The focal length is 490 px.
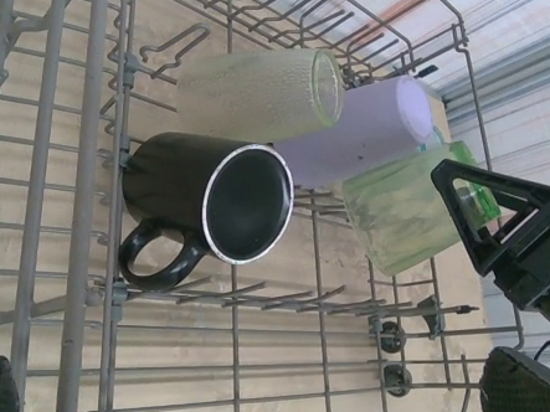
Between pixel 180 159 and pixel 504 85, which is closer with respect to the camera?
pixel 180 159

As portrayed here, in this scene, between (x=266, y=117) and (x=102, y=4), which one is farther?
(x=266, y=117)

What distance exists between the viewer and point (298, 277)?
51.4cm

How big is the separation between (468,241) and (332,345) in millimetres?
260

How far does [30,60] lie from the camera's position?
36.7 cm

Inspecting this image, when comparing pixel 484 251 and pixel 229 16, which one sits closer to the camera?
pixel 484 251

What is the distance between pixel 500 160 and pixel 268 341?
0.639 meters

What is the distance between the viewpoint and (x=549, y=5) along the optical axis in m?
0.752

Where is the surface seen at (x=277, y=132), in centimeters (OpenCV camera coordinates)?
(0.1, -5.6, 37.1)

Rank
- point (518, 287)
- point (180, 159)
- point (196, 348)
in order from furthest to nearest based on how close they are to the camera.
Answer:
point (196, 348)
point (180, 159)
point (518, 287)

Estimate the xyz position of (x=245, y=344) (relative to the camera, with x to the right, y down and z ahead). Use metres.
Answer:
(-0.028, 0.126, 0.440)

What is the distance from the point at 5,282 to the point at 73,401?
24.6 centimetres

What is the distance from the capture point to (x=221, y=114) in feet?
1.223

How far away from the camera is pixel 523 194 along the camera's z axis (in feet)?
0.951

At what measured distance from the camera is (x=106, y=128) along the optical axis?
379 mm

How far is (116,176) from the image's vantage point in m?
0.352

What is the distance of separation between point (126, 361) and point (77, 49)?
260mm

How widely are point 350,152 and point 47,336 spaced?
286mm

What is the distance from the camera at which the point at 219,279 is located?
441 mm

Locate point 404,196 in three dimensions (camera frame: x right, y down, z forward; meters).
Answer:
(0.094, -0.007, 0.363)

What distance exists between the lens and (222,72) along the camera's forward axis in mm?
370

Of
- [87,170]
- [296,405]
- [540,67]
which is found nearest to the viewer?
[87,170]

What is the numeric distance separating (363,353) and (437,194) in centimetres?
26.9
